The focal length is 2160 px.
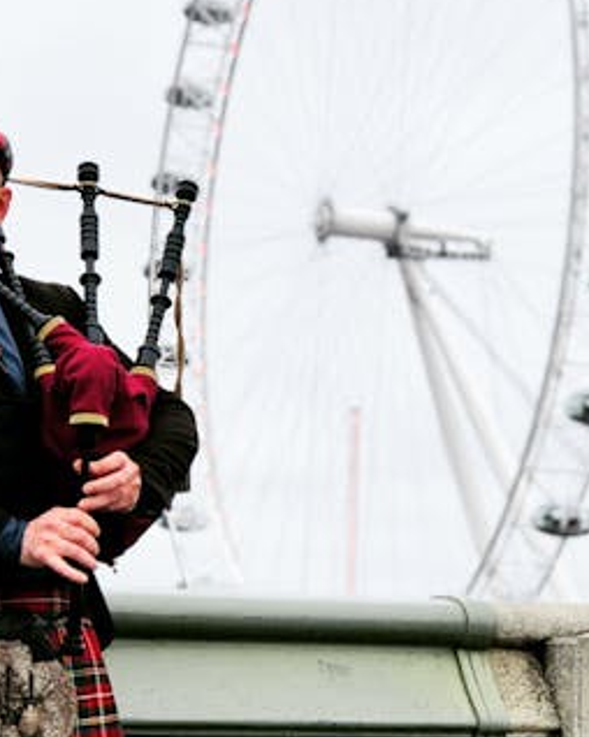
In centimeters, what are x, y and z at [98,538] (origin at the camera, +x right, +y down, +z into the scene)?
(-30, 26, 334)

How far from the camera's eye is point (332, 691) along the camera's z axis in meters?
4.28

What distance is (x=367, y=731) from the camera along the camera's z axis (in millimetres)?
4269

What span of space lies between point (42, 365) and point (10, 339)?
0.58ft

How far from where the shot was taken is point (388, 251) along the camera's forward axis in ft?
93.6

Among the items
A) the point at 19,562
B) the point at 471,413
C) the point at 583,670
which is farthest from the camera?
the point at 471,413

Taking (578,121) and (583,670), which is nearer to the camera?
(583,670)

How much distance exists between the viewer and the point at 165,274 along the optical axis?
144 inches

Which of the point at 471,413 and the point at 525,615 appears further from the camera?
the point at 471,413

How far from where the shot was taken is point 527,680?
452 cm

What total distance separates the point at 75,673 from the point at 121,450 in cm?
37

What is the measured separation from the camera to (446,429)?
27871mm

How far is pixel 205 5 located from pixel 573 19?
5.55 meters

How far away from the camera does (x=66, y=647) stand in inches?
133

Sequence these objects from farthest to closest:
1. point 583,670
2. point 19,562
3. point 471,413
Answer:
point 471,413
point 583,670
point 19,562

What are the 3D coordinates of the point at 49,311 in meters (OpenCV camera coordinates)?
(-0.41, -0.10, 3.67)

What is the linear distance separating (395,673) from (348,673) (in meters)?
0.11

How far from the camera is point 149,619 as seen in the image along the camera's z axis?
414 centimetres

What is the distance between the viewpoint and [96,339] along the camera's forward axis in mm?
3555

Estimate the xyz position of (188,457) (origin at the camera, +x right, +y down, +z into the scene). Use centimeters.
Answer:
(-17, 15, 357)

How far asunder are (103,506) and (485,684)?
141 cm

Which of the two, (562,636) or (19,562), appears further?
(562,636)

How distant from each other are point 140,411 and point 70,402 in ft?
0.43
